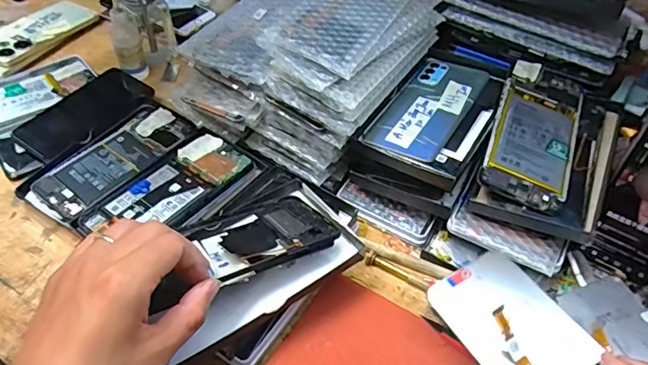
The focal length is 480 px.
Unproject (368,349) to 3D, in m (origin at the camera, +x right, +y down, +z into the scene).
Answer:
(0.036, 0.137, 0.395)

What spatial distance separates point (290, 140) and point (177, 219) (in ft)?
0.436

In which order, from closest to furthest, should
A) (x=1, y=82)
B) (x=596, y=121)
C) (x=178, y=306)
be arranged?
(x=178, y=306)
(x=596, y=121)
(x=1, y=82)

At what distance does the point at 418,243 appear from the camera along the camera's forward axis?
465 millimetres

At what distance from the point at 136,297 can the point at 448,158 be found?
28.6cm

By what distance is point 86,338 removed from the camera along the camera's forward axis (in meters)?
0.253

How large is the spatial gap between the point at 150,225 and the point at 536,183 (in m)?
0.314

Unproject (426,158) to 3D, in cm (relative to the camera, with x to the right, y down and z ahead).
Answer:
(9.1, -2.1, 43.4)

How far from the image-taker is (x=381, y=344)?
0.398 metres

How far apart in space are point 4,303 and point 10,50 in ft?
1.223

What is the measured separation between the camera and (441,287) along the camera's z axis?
0.381 metres

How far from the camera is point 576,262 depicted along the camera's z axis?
1.451 feet

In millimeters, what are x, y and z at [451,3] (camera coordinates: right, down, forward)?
(129, -182, 506)

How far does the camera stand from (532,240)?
422 mm

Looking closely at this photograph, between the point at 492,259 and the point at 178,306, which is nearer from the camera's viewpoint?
the point at 178,306

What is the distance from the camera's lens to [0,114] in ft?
1.836

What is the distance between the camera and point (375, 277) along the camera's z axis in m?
0.447

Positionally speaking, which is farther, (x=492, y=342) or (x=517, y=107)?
(x=517, y=107)

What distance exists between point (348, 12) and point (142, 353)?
13.02 inches

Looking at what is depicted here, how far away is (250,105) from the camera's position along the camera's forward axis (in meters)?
0.473

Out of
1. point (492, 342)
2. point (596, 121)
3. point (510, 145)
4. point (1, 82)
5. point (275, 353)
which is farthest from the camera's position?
point (1, 82)

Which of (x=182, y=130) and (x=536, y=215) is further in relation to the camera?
(x=182, y=130)

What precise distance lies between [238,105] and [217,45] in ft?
0.196
